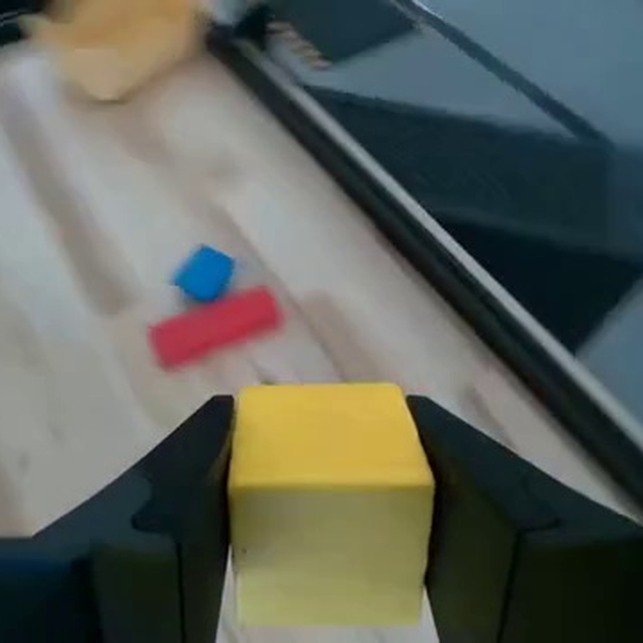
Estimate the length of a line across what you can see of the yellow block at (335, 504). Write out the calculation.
Physical size ~ 2.9 cm
Opposite edges: (231, 504), (433, 504)
Size in pixels = 433 - 231 = 202 px
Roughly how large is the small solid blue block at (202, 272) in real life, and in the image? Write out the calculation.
Physical size ~ 3.6 cm
Opposite edges: (184, 263), (227, 285)
Size in pixels = sqrt((227 - 184)**2 + (285 - 263)**2) = 48 px
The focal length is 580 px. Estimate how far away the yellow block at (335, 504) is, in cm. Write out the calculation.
Distance from the camera = focal length * physical size / size in pixels = 580 * 2.9 / 202 = 8.3 cm
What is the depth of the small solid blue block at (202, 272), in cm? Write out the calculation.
Distance from the camera = focal length * physical size / size in pixels = 580 * 3.6 / 48 = 43.5 cm
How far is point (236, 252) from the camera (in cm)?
45.3
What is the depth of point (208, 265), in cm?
42.0
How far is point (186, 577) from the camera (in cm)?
6.5
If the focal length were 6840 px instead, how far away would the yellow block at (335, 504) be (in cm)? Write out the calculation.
Distance from the camera = focal length * physical size / size in pixels = 6840 * 2.9 / 202 = 98.2 cm
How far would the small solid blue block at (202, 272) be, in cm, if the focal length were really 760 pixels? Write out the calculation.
Distance from the camera = focal length * physical size / size in pixels = 760 * 3.6 / 48 = 57.0 cm
